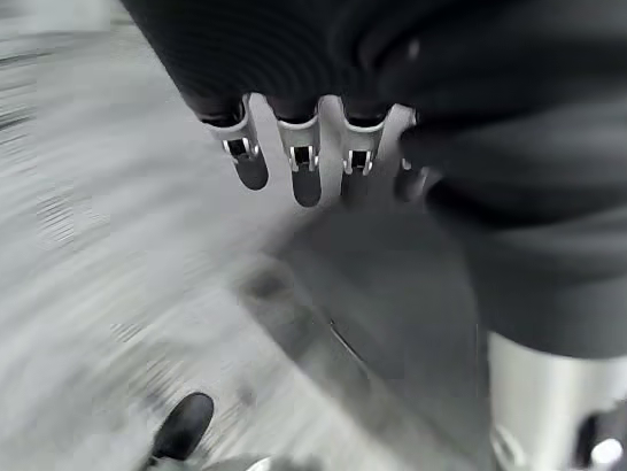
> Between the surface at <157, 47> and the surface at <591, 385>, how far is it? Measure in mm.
Roughly 109 millimeters
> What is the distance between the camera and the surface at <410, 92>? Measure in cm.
Roughly 5.6 centimeters
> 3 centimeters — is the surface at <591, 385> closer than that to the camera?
No
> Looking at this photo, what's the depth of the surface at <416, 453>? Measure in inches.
Roughly 31.5 inches
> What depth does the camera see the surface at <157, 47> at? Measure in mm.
Roughly 78 millimeters
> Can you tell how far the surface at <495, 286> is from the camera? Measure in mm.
Roughly 66 millimeters
